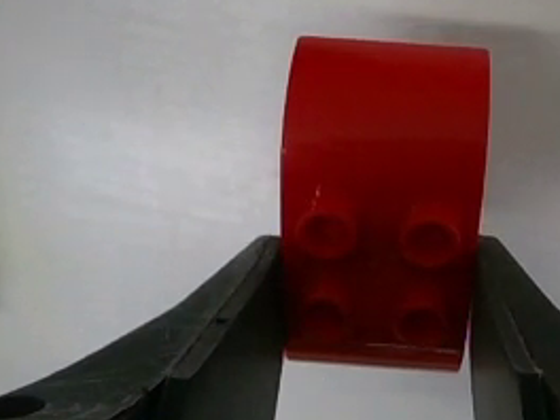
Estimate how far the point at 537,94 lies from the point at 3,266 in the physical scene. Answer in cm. Roughly 13.6 centimetres
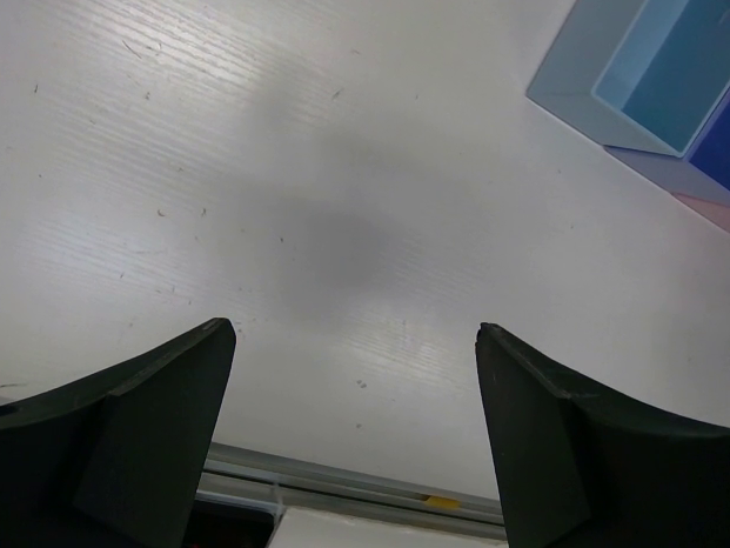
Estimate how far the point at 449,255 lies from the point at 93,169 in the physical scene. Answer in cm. Roughly 23.5 centimetres
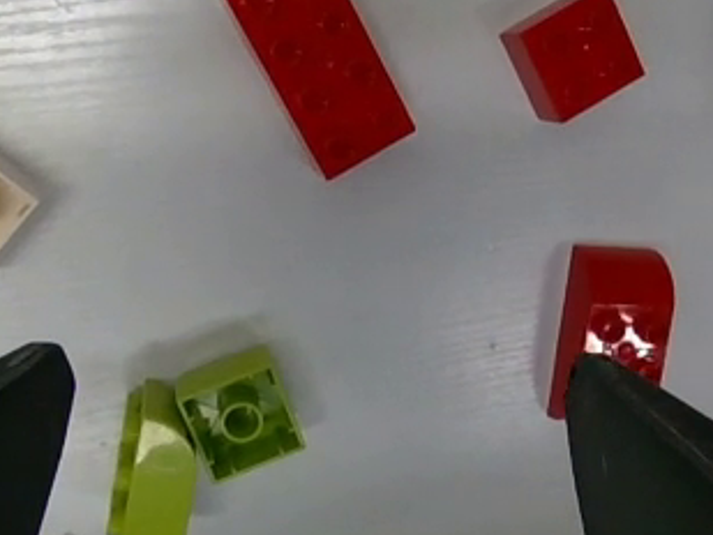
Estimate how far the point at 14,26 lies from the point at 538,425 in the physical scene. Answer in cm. Roughly 21.8 centimetres
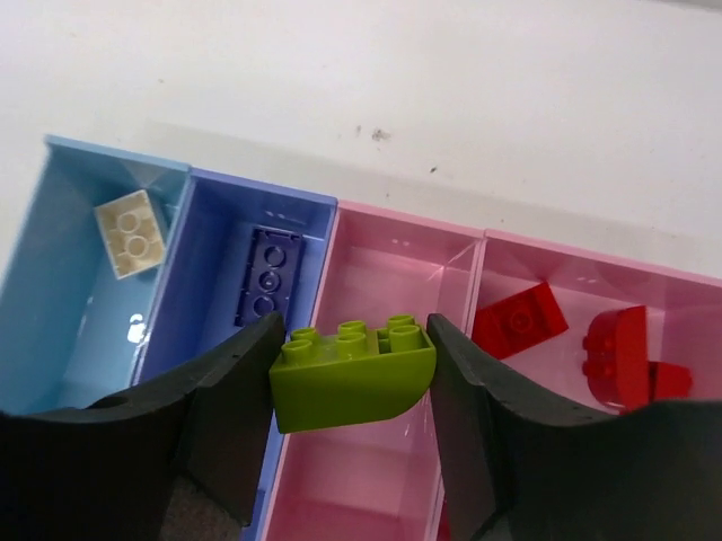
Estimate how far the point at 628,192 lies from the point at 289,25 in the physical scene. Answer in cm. Roughly 26.5 centimetres
